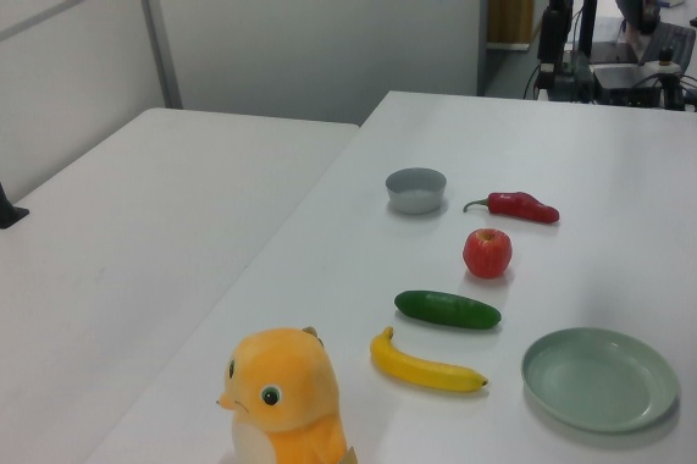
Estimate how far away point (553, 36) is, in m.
0.95
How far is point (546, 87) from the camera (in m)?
1.00
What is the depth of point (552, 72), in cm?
99.4
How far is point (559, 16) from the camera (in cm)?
93.8
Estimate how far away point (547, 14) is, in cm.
94.3
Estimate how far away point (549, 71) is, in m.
0.99
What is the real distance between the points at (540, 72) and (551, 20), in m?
0.07
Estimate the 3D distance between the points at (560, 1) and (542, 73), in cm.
9.1
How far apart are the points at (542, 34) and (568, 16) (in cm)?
5.9
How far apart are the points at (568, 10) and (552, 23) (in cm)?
8.3
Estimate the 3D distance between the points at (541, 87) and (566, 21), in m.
0.09
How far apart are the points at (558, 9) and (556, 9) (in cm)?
0.3
